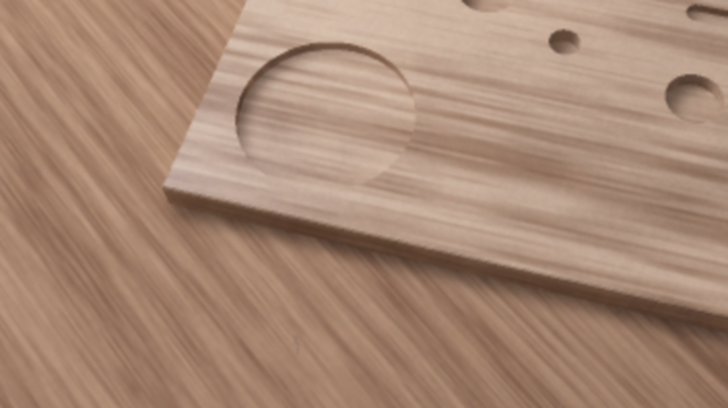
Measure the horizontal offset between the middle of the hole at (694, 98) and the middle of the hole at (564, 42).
44mm.
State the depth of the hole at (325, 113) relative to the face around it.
4mm.
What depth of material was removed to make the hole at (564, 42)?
6mm.
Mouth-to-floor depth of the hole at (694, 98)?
6mm.
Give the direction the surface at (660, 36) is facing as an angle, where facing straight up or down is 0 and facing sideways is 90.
0 deg.
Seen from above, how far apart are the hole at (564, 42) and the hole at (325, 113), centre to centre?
79mm.
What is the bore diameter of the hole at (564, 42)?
10mm.
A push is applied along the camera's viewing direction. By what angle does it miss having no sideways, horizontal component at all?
29 deg.
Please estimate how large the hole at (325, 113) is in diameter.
54mm.
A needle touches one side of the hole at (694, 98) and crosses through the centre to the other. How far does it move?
18mm.
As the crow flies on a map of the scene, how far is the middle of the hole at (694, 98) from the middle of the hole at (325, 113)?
112mm.
